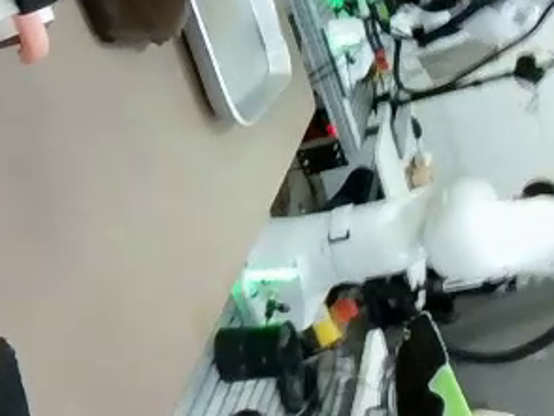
Distance from the surface at (74,196) to the surface at (264,255)? Measure in centimetres. No need to be exact.
Answer:
61
Distance from the surface at (225,273) to the surface at (494,396)? Measure in centimetres. No need to be exact.
Answer:
347
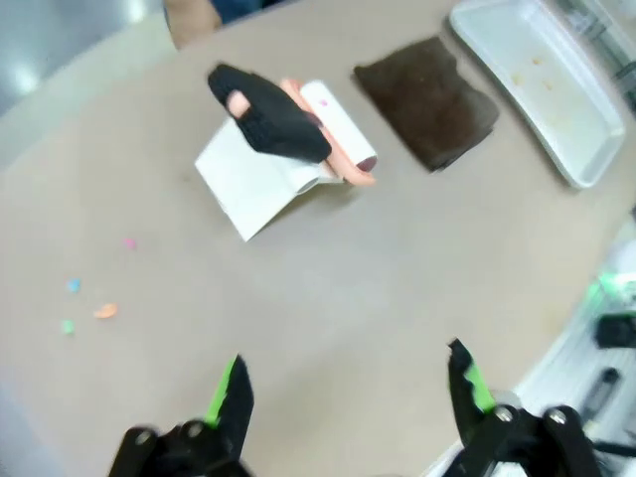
Distance from the surface at (329,396) to the surface at (64,163)? Measure in centimetres. No need to be exact.
Answer:
40
Distance from the surface at (510,349) to the surface at (297,211)? Measure in centimetres. No need to be exact.
Answer:
31
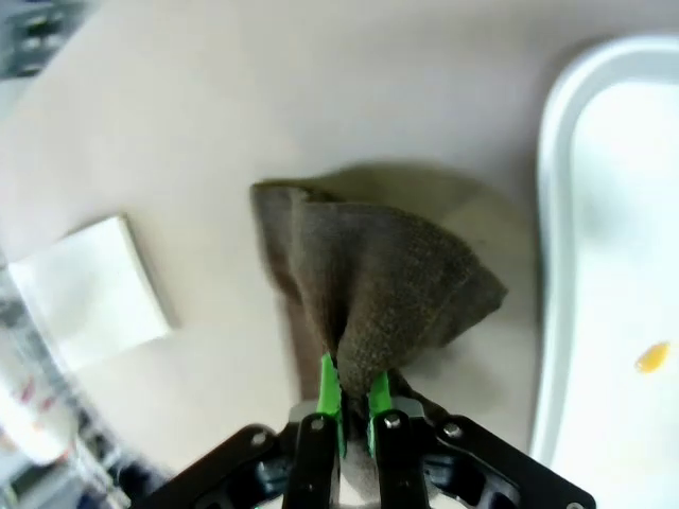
Distance from the surface at (231,364) to the surface at (336,220)? Measure in centimetres. No need to be exact.
Answer:
22
Distance from the surface at (213,309) to the surface at (148,128)? Measure in centimetres. No need to be exact.
Answer:
14
